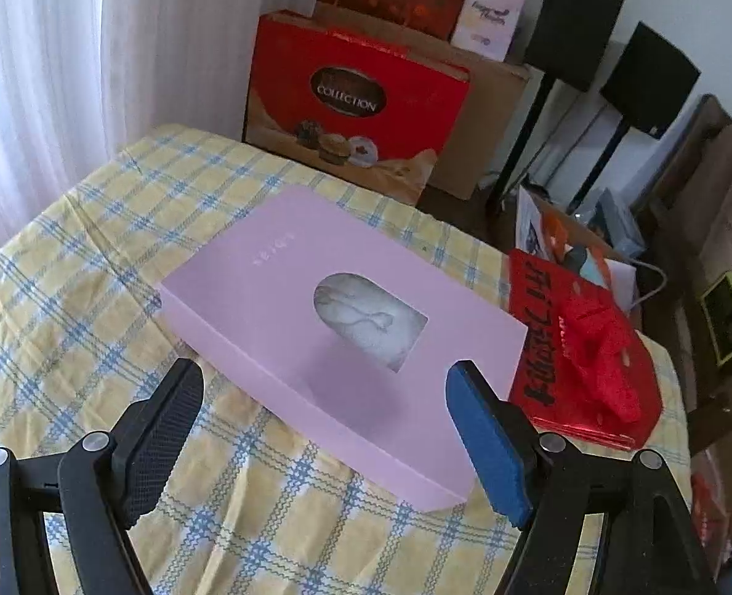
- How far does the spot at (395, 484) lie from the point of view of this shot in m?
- 0.159 m
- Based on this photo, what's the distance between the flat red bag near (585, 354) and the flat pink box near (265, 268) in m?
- 0.222 m
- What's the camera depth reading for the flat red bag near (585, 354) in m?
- 0.238 m
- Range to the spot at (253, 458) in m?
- 0.161 m
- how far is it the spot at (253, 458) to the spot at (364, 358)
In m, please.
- 0.070 m
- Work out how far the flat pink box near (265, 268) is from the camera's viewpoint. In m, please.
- 0.181 m
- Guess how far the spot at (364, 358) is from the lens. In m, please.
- 0.168 m
